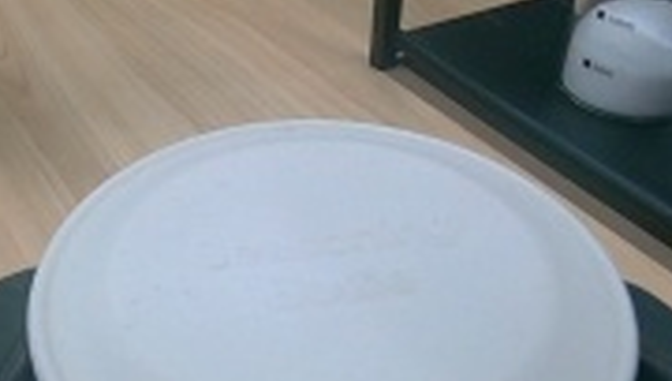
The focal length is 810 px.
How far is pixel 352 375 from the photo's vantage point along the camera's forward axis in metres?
0.07

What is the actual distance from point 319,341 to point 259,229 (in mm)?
16

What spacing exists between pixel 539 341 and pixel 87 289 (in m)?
0.04

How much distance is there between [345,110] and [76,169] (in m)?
0.14

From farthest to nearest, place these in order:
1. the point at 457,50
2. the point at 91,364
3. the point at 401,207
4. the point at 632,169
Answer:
the point at 457,50 → the point at 632,169 → the point at 401,207 → the point at 91,364

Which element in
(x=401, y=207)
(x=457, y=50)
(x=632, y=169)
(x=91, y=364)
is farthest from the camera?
(x=457, y=50)

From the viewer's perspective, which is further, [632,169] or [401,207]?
[632,169]

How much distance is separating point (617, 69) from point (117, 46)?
288mm

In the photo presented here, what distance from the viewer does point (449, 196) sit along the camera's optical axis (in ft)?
0.30

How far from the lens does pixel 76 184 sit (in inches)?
14.89

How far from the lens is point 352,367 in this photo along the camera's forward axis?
0.07 metres

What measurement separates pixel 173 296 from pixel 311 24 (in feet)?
1.55

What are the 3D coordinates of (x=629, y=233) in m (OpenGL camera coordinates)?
(0.119, -0.019, -0.351)

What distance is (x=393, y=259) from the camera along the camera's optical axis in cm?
8.3

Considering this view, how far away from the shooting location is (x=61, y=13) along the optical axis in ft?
1.79

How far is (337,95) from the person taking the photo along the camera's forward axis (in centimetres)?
45.4

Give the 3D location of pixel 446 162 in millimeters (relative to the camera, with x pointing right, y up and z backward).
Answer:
(12, 3, -98)

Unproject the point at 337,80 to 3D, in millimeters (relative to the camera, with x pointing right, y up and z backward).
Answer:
(-1, 61, -471)

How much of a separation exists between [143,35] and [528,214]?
0.46m

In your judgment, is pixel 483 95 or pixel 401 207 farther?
pixel 483 95

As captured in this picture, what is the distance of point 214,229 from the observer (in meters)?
0.08

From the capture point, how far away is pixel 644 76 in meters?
0.39

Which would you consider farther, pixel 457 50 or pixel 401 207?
pixel 457 50
